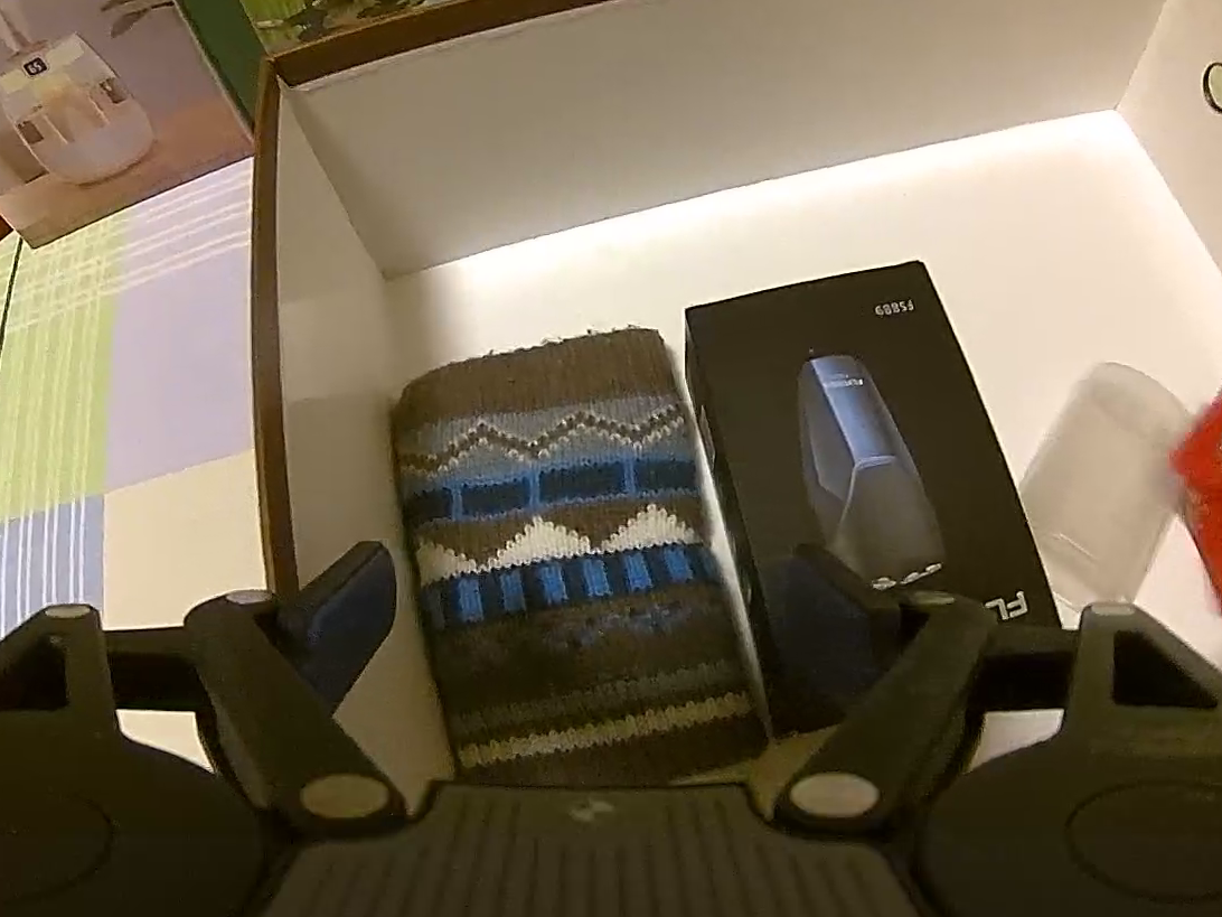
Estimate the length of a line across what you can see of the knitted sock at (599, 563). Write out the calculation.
True span ≈ 8.4 cm
Edges: (420, 605), (704, 539)
Apparent span = sqrt((704 - 420)^2 + (605 - 539)^2) = 292 px
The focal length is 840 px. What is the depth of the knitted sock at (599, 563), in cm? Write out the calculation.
Distance from the camera = focal length * true span / apparent span = 840 * 8.4 / 292 = 24.2 cm
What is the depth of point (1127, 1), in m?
0.258
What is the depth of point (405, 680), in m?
0.206
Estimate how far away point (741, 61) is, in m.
0.257
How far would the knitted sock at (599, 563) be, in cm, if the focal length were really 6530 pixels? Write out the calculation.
Distance from the camera = focal length * true span / apparent span = 6530 * 8.4 / 292 = 187.8 cm
